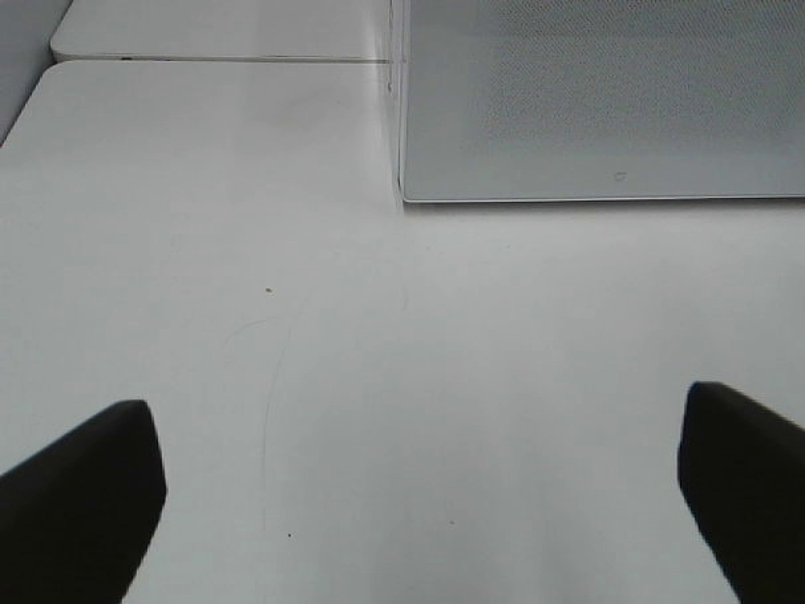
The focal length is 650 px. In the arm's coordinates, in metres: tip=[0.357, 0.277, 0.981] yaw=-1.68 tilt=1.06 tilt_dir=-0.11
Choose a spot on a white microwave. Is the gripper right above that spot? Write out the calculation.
White microwave: at (613, 93)
Spot straight below the gripper: below the image
Offset right in the image ≈ 0.143 m
Offset up in the image ≈ 0.361 m
Image right, in the arm's axes = (cos(yaw), sin(yaw)) = (cos(-1.68), sin(-1.68)) = (-0.109, -0.994)
Image up, in the arm's axes = (-sin(yaw), cos(yaw)) = (0.994, -0.109)
Move = offset right · image right + offset up · image up = 0.143 · (-0.109, -0.994) + 0.361 · (0.994, -0.109) = (0.343, -0.181) m
Target = tip + move = (0.357, 0.277) + (0.343, -0.181) = (0.700, 0.096) m
Distance to move = √(0.343² + (-0.181)²) = 0.388 m
Lined up (within 0.02 m)? 0.388 ≥ 0.02, so no
